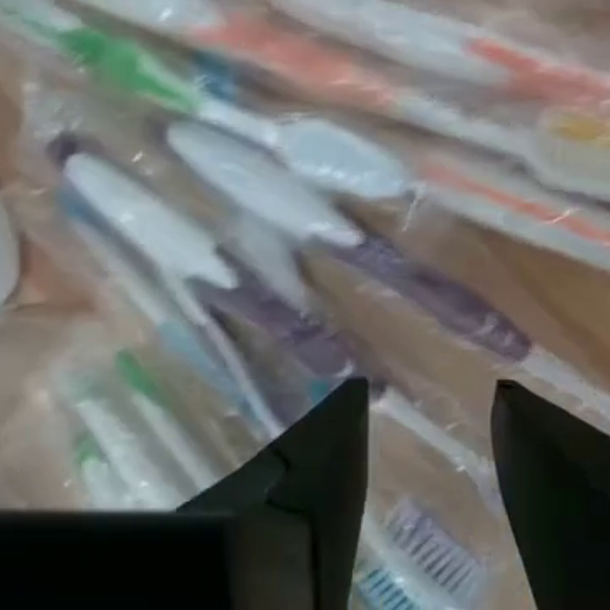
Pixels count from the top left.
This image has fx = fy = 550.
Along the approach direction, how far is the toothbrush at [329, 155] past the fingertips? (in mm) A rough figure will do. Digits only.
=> 38
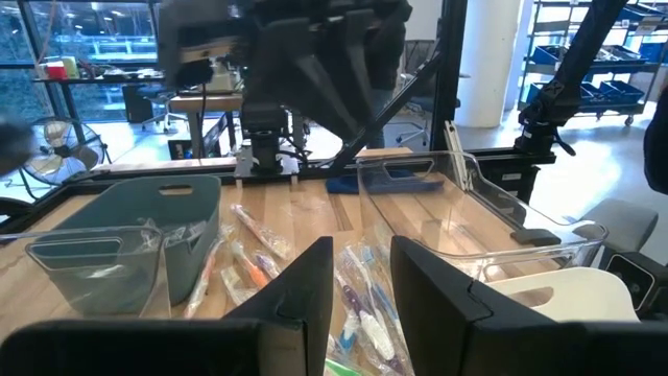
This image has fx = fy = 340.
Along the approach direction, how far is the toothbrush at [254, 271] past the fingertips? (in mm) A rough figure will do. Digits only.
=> 247
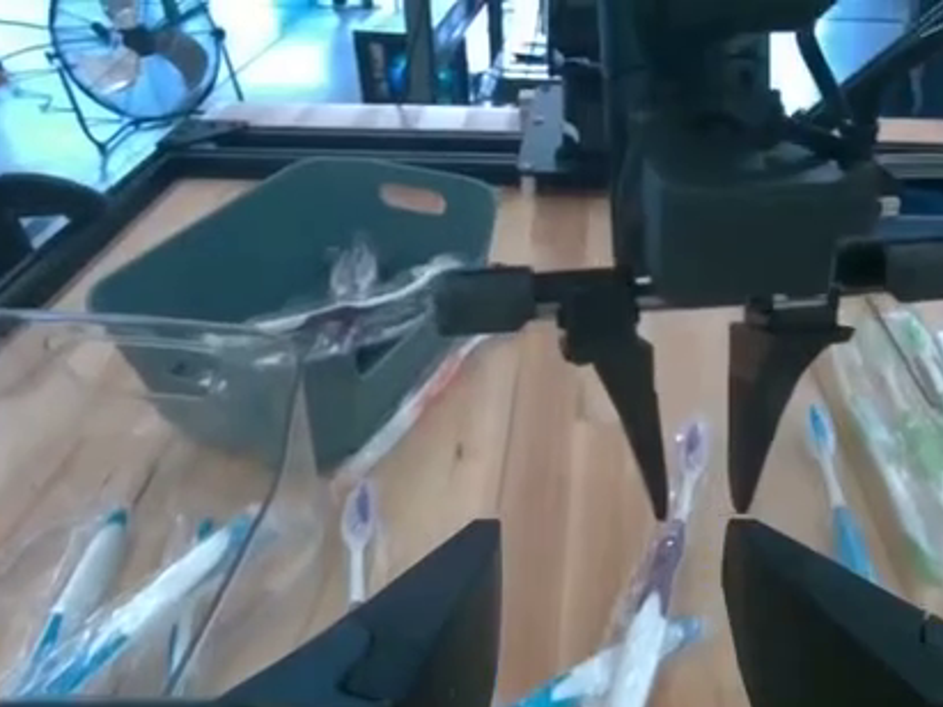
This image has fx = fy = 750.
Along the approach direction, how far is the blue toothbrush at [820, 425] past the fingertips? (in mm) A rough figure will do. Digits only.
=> 270
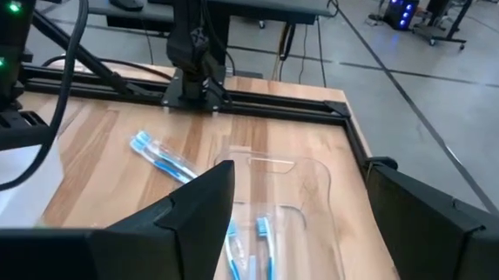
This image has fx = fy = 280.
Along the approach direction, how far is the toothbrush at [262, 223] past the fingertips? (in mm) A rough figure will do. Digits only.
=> 267
